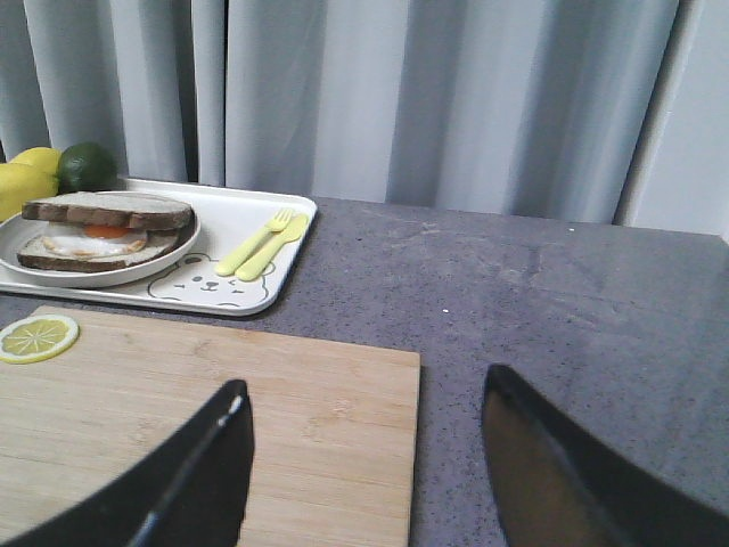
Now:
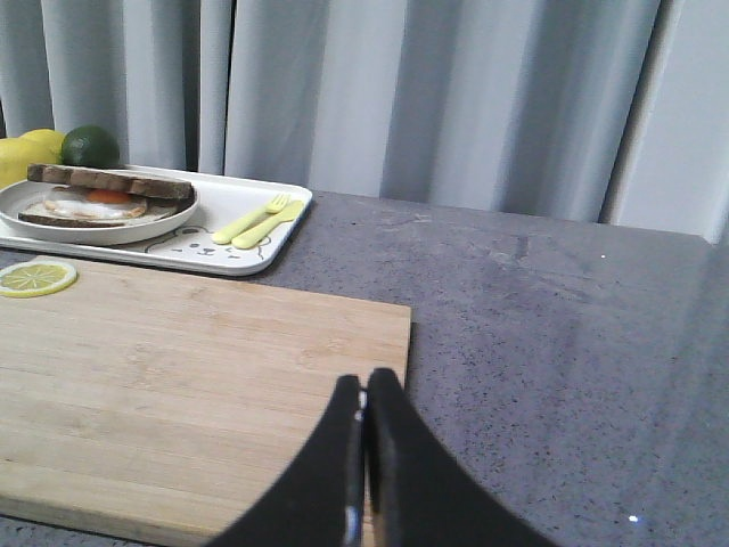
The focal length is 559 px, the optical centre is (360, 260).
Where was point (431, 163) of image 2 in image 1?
[438, 165]
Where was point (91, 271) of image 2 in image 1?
[93, 325]
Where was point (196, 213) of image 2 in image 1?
[198, 239]
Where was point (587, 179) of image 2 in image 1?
[601, 179]
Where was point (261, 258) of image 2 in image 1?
[265, 291]
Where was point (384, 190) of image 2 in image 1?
[391, 193]
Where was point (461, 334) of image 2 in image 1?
[472, 379]
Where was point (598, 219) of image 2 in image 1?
[613, 219]
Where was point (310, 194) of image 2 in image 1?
[314, 205]
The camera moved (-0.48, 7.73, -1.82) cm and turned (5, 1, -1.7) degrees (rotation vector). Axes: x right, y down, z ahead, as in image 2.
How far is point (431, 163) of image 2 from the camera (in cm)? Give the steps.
Same point in image 1: (438, 165)
Lens distortion: small
With the camera's turn undone = (438, 165) rotated by (-5, -1, 1.7) degrees = (429, 217)
Shift in y = 217 - 163 = 54 px
Pixels from centre = 217 - 260 = -43 px
Depth = (focal length · move down - pixels from centre · move ahead) / shift = (559 · 7.73 - (-43) · (-1.82)) / 54 = (4321.07 - 78.26) / 54 = 4242.81 / 54 = 78.6 cm
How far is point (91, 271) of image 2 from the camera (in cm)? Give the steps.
Same point in image 1: (93, 325)
Lens distortion: small
With the camera's turn undone = (93, 325) rotated by (-5, -1, 1.7) degrees = (75, 368)
Shift in y = 368 - 271 = 97 px
Pixels from centre = 368 - 260 = 108 px
Depth = (focal length · move down - pixels from centre · move ahead) / shift = (559 · 7.73 - 108 · (-1.82)) / 97 = (4321.07 - (-196.56)) / 97 = 4517.63 / 97 = 46.6 cm
